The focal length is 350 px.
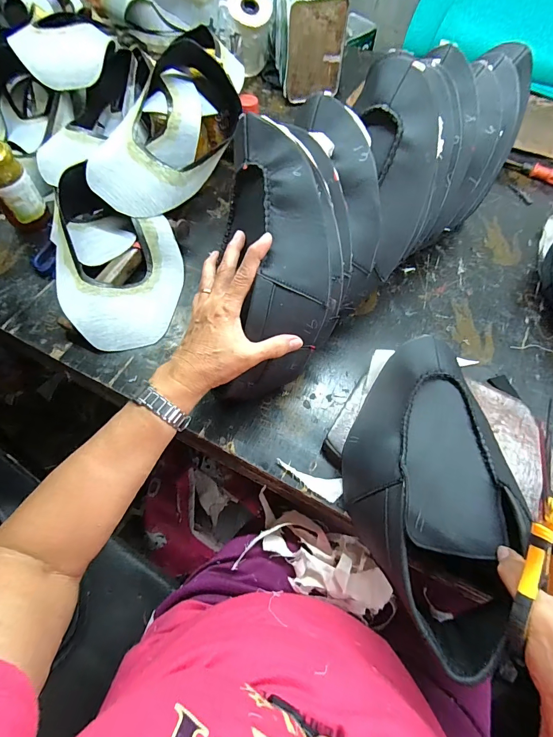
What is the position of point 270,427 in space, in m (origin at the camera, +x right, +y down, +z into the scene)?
(-0.007, 0.070, 0.419)

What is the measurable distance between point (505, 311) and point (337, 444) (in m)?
0.330

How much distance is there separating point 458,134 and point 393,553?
1.445 ft

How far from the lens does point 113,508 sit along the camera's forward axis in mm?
317

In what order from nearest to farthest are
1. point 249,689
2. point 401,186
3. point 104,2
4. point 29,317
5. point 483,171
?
point 249,689, point 401,186, point 483,171, point 29,317, point 104,2

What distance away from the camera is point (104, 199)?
0.465 meters

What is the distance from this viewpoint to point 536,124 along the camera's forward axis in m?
0.662

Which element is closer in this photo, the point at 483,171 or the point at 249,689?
the point at 249,689

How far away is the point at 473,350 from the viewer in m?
0.475

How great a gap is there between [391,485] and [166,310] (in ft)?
1.168

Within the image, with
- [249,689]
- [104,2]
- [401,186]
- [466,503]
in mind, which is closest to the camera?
[249,689]

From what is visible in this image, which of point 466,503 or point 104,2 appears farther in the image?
point 104,2

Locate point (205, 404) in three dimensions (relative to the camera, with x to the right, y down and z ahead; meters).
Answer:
(-0.088, 0.044, 0.434)

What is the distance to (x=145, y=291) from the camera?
0.490 meters

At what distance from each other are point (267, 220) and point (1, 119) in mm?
581

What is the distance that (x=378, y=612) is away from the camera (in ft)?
1.380

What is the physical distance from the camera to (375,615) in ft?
1.379

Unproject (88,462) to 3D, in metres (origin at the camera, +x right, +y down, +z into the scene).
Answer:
(-0.166, 0.083, 0.312)

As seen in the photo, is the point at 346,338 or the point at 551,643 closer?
the point at 551,643

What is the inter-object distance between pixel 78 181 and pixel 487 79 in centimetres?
52.8

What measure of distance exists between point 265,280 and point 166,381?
13.8cm

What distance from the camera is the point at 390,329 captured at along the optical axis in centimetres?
48.5

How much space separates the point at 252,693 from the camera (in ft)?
0.756
